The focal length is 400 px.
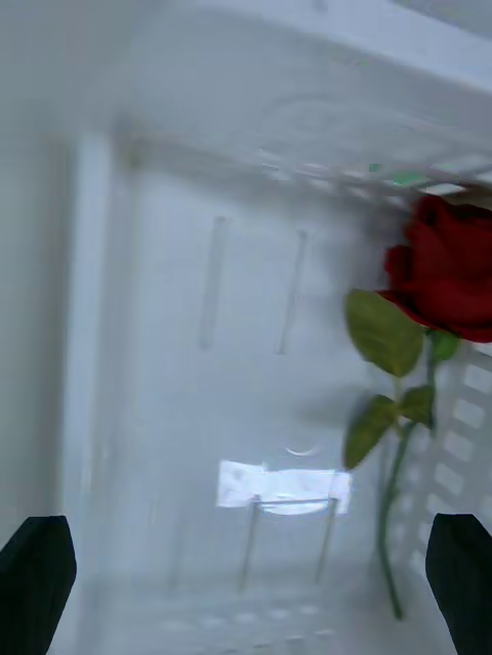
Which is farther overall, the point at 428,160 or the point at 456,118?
the point at 428,160

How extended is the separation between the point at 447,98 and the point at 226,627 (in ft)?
1.098

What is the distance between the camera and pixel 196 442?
248 mm

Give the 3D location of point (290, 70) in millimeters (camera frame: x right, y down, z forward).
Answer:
(16, -82, 125)

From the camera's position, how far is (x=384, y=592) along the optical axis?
0.311m

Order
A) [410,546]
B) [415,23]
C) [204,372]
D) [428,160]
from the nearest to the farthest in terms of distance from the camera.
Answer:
[415,23]
[428,160]
[204,372]
[410,546]

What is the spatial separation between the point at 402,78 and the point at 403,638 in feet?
1.224

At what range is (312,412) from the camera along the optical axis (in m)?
0.264

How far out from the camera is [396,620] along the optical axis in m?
0.312

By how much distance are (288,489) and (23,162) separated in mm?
249

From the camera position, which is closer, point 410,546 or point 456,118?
point 456,118

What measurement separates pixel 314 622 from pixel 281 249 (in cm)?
27.8

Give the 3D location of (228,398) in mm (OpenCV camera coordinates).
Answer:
(-8, 43, 246)

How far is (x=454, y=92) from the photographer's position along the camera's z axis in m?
0.126

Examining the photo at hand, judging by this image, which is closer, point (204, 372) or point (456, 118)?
point (456, 118)

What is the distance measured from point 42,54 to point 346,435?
0.276 m

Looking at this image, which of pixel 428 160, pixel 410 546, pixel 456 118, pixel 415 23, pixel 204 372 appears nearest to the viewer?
pixel 415 23

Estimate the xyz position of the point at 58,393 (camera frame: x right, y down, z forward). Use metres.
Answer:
(-0.103, 0.037, 0.227)

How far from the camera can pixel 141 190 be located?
210 mm

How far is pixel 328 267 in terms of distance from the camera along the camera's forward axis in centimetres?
24.5

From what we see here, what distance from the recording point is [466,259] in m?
0.230

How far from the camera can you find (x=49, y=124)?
0.195m
